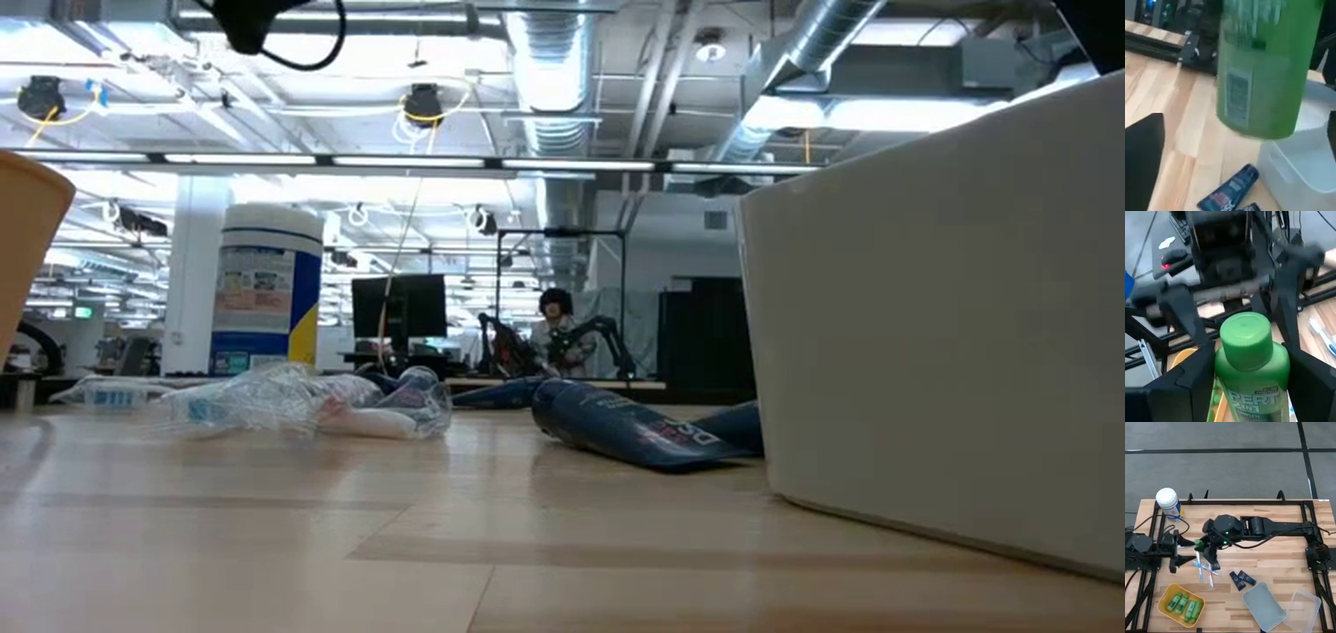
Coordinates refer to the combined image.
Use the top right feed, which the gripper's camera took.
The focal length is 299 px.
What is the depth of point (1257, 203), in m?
0.440
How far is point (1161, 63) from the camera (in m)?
0.738
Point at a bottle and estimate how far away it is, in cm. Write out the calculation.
Position in the image: (1269, 19)
Opposite edges: (1221, 18), (1319, 20)
Size in pixels = √((1319 - 1221)² + (20 - 18)²) = 98 px
True size ≈ 3.4 cm
Depth = focal length × true size / size in pixels = 299 × 3.4 / 98 = 10.4 cm
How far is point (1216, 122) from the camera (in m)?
0.588
